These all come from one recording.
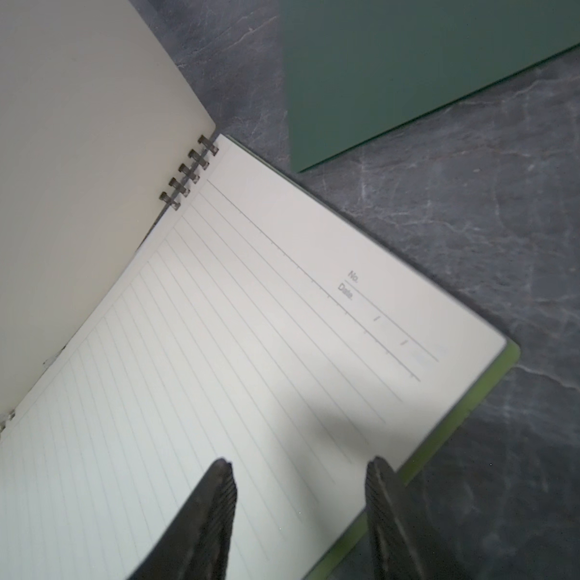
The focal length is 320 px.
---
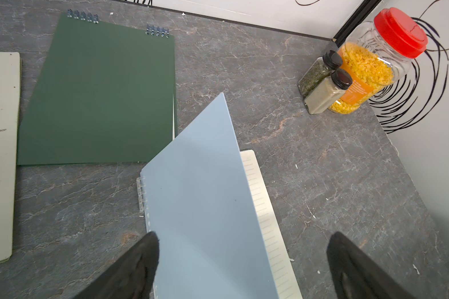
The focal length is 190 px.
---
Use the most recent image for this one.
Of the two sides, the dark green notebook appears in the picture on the left.
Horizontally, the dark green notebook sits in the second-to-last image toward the right.
